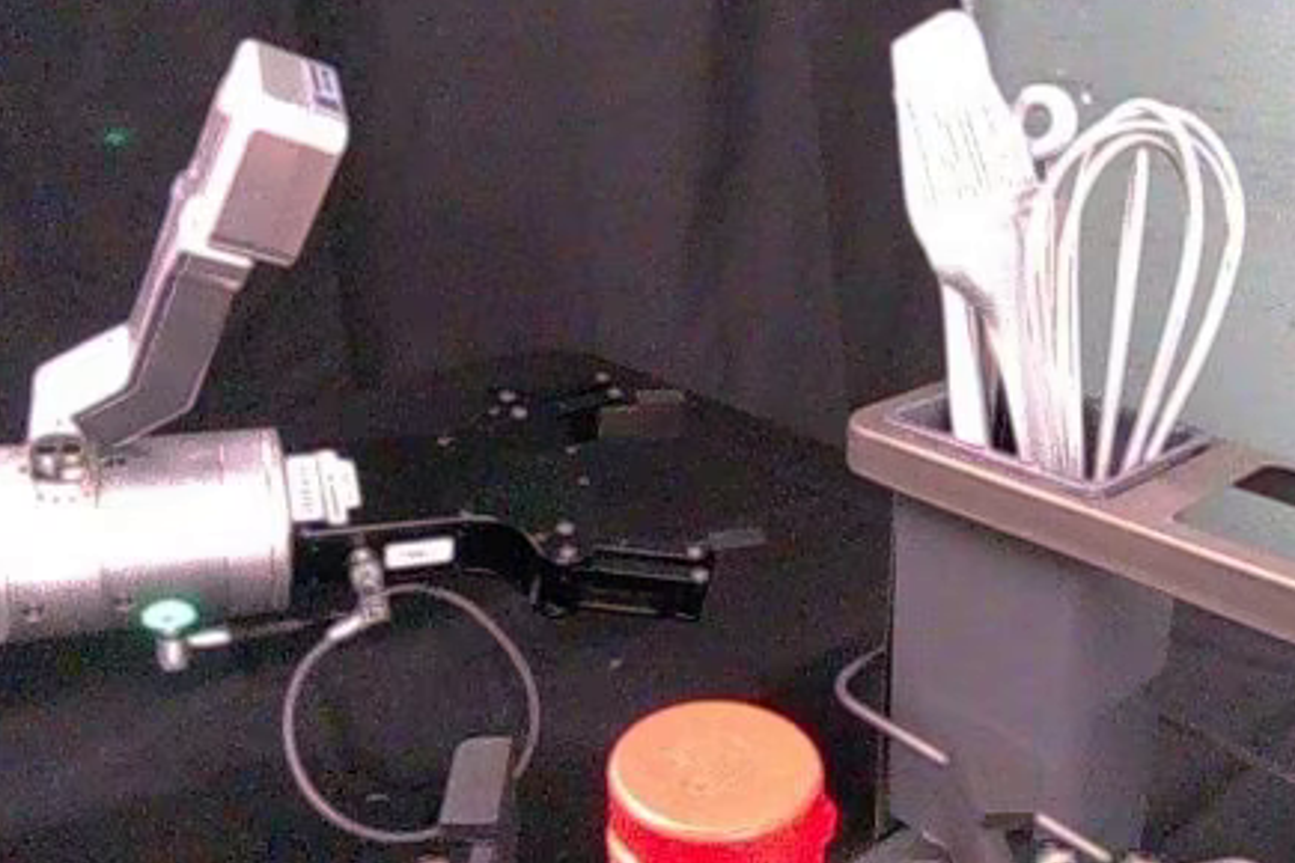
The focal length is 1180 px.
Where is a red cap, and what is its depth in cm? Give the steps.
Position in the image: (721, 840)
Edges: (605, 845), (832, 845)
Size in pixels = 832 - 605 = 227 px
Real size ≈ 3.0 cm
Distance from the camera = focal length · real size / size in pixels = 1180 · 3.0 / 227 = 15.6 cm
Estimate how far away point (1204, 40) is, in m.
0.771
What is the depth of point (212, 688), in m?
0.475
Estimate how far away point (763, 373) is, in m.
0.969
